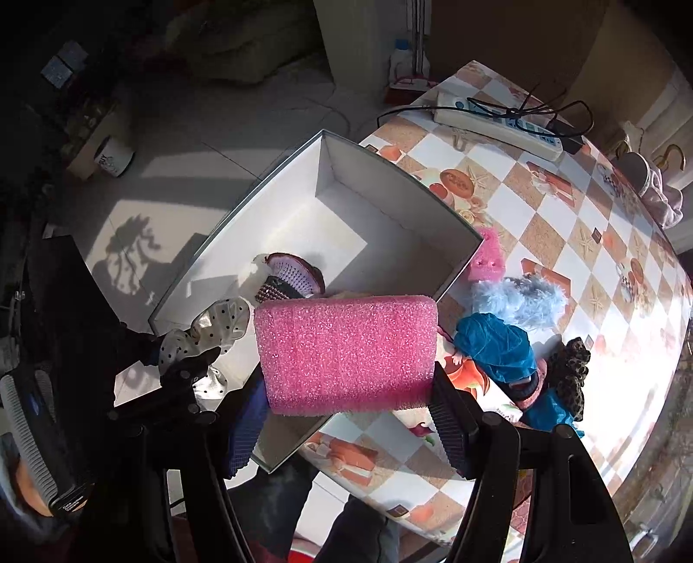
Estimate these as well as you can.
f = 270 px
1. Which one is closer up, the spot at (275, 329) or the spot at (351, 273)?
the spot at (275, 329)
2. Which one is closer up, the spot at (416, 205) or the spot at (210, 318)?
the spot at (210, 318)
3. Which one is closer up, the spot at (475, 472) or the spot at (419, 257)?
the spot at (475, 472)
4. Give the 3D distance separating the spot at (419, 257) and the spot at (275, 329).
25.0 centimetres
5. Given 20 centimetres, is the spot at (372, 442) nearer the camera than that? (yes/no)
no
